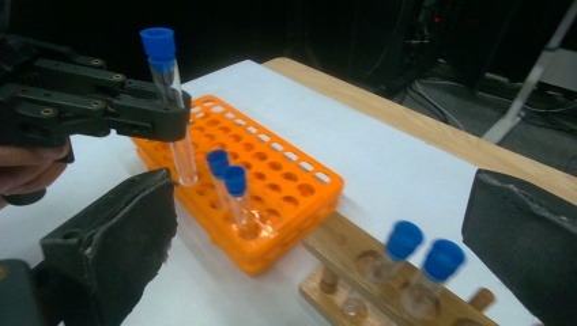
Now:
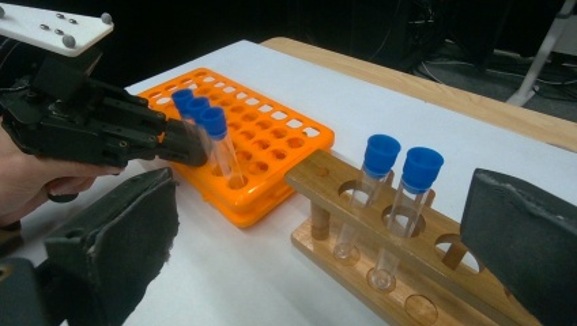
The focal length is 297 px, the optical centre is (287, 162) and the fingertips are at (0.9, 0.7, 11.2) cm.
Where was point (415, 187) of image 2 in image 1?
[434, 277]
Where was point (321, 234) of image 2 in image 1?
[330, 289]
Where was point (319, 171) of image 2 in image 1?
[335, 238]
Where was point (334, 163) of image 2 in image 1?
[351, 230]
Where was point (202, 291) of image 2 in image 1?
out of view
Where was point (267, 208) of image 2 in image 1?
[276, 255]
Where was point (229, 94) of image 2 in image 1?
[238, 127]
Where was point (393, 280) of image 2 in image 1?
out of view
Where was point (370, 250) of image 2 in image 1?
[381, 312]
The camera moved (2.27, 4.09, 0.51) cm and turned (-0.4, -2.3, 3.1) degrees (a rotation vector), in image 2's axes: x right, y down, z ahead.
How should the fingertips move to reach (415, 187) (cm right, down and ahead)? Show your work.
Match in image 1: (434, 277)
Lens distortion: small
With the camera's turn undone = (434, 277) rotated by (0.4, 2.3, -3.1) degrees = (455, 268)
Disparity in y = 268 - 187 = 81 px
Pixels from centre = 268 - 162 = 106 px
Depth = (focal length × move down - pixels from centre × move ahead) / disparity = (297 × 4.09 - 106 × 0.51) / 81 = (1214.73 - 54.06) / 81 = 1160.67 / 81 = 14.3 cm
Right of the camera = (x - centre x) × depth / focal length = (415 - 287) × 14.3 / 297 = 6.2 cm
Down from the camera = (y - centre y) × depth / focal length = (187 - 162) × 14.3 / 297 = 1.2 cm
From the fingertips = (right, down, depth) - fingertips = (6.2, 1.2, 14.3) - (0.9, 0.7, 11.2) = (5.3, 0.5, 3.1) cm
Between the fingers? no
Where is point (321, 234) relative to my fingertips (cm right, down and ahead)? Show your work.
Match in image 1: (330, 289)
Lens distortion: small
With the camera's turn undone = (330, 289) rotated by (0.4, 2.3, -3.1) degrees = (349, 285)
Disparity in y = 285 - 234 = 51 px
Pixels from centre = 285 - 162 = 123 px
Depth = (focal length × move down - pixels from centre × move ahead) / disparity = (297 × 4.09 - 123 × 0.51) / 51 = (1214.73 - 62.73) / 51 = 1152 / 51 = 22.6 cm
Right of the camera = (x - centre x) × depth / focal length = (321 - 287) × 22.6 / 297 = 2.6 cm
Down from the camera = (y - centre y) × depth / focal length = (234 - 162) × 22.6 / 297 = 5.5 cm
From the fingertips = (right, down, depth) - fingertips = (2.6, 5.5, 22.6) - (0.9, 0.7, 11.2) = (1.7, 4.8, 11.4) cm
Between the fingers? no
